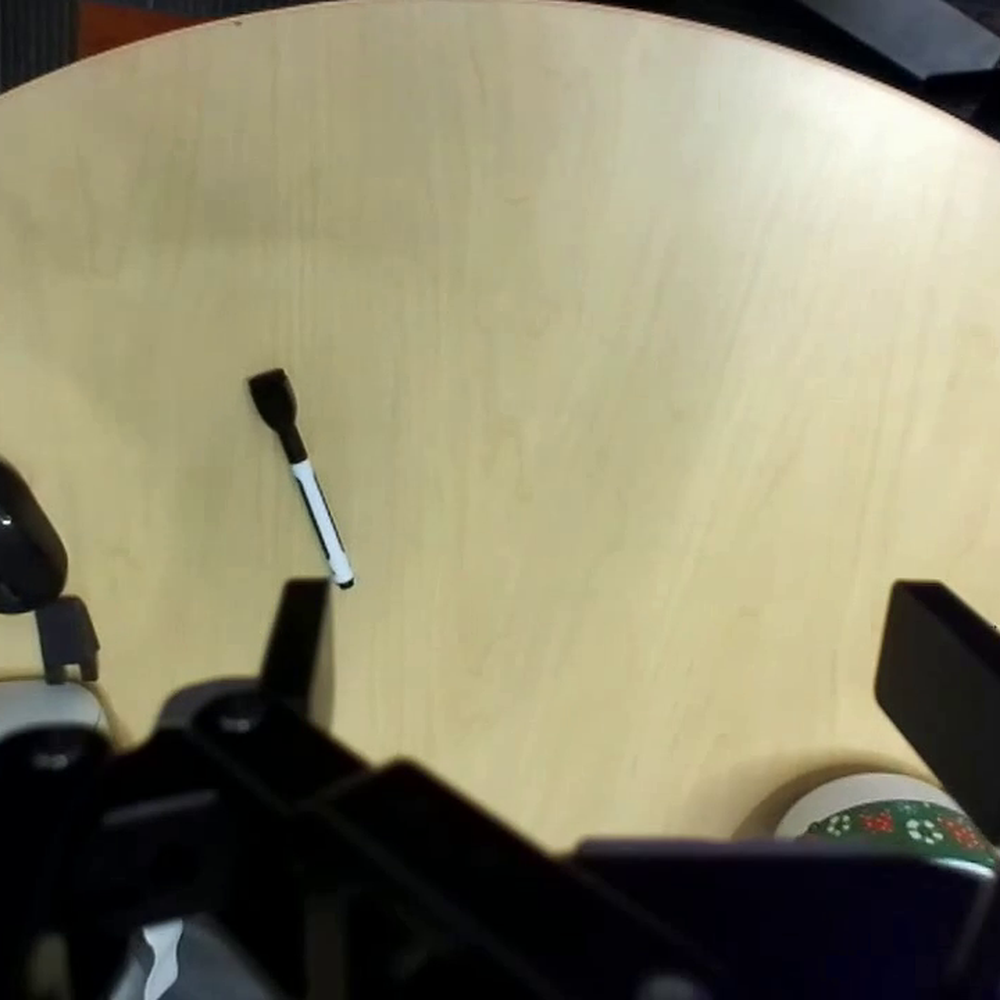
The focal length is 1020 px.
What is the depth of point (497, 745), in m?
0.582
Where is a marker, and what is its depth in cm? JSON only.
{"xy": [271, 390], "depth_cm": 50.1}
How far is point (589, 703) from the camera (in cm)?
56.6
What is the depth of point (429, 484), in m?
0.521
